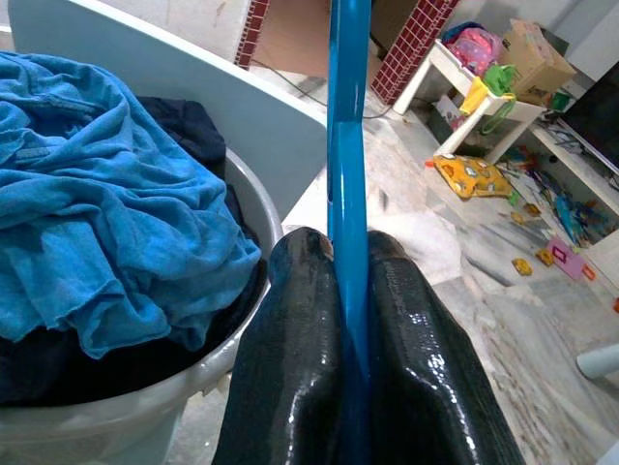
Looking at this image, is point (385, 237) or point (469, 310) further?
point (469, 310)

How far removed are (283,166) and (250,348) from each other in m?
0.436

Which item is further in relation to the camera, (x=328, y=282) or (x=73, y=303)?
(x=73, y=303)

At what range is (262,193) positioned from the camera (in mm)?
409

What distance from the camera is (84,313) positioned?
0.202m

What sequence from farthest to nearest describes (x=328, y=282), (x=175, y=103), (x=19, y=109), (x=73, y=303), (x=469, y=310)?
1. (x=469, y=310)
2. (x=175, y=103)
3. (x=19, y=109)
4. (x=73, y=303)
5. (x=328, y=282)

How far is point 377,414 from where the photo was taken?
0.066 m

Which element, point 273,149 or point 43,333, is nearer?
point 43,333

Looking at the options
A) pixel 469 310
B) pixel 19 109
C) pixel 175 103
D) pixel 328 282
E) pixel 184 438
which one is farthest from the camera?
pixel 469 310

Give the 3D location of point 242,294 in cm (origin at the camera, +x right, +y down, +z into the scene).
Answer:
(-5.3, 5.1, 31.2)

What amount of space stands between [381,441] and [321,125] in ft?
1.386

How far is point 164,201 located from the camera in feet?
0.841

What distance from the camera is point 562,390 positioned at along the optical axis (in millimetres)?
1230

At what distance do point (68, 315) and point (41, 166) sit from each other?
0.325 feet

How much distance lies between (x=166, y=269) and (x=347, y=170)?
16.6 cm

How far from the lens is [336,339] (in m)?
0.063

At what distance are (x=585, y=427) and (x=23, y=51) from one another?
156.5 cm

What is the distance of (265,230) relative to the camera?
38.6 centimetres

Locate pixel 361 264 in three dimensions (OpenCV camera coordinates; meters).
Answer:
(0.010, 0.007, 0.079)

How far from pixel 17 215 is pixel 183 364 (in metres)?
0.132

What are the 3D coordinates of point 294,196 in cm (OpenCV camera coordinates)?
(-1.9, -4.5, 51.1)

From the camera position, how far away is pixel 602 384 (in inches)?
51.86

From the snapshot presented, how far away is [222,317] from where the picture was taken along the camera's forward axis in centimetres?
29.7
